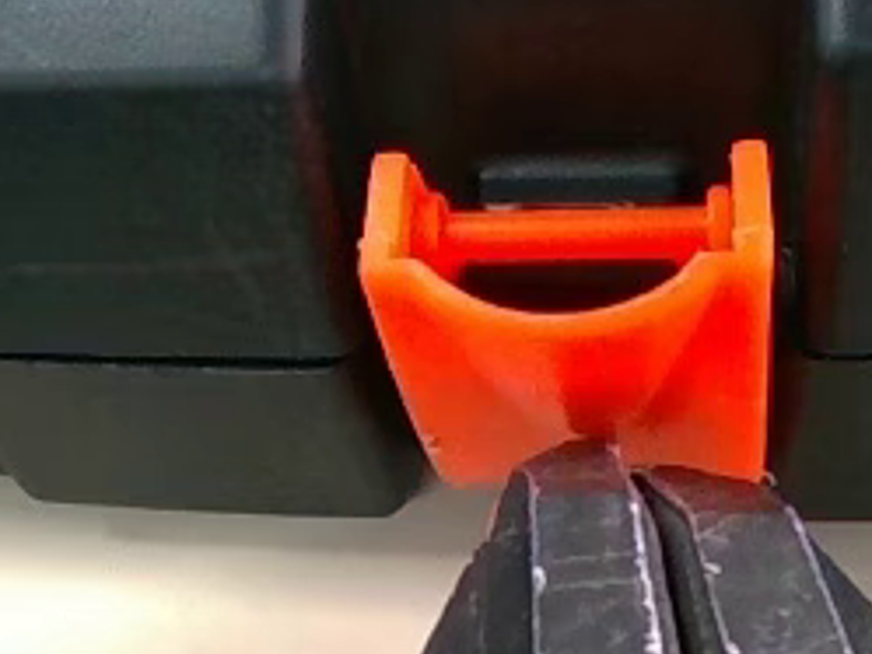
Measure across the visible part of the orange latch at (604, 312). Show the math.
Actual size: about 2.7 cm
Edges: (373, 316), (772, 310)
Size in the image = sqrt((772 - 373)^2 + (316 - 310)^2) = 399 px
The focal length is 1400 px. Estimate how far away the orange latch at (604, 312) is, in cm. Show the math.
Distance from the camera = focal length * actual size / size in the image = 1400 * 2.7 / 399 = 9.5 cm
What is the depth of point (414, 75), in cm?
9.7
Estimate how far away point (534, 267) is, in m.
0.098
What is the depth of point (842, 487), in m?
0.121
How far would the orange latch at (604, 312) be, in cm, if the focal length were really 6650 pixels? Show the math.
Distance from the camera = focal length * actual size / size in the image = 6650 * 2.7 / 399 = 45.0 cm
